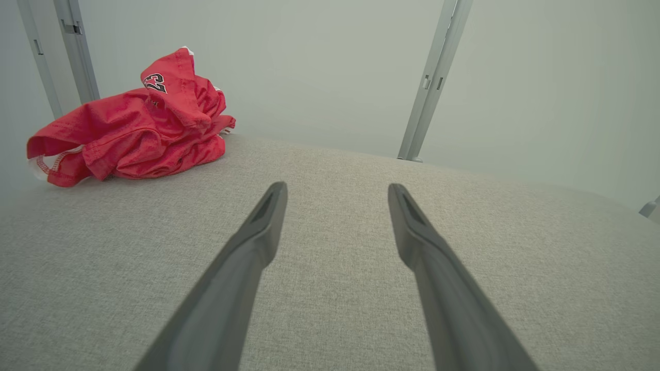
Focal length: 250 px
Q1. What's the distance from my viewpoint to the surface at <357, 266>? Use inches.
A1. 9.8 inches

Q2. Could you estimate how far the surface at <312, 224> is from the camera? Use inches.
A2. 11.3 inches

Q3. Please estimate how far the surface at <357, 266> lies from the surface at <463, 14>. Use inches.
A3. 28.1 inches

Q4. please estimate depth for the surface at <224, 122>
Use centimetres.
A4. 45.6 centimetres

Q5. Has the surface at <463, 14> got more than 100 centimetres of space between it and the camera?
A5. Nope

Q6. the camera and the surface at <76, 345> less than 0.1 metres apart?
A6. Nope

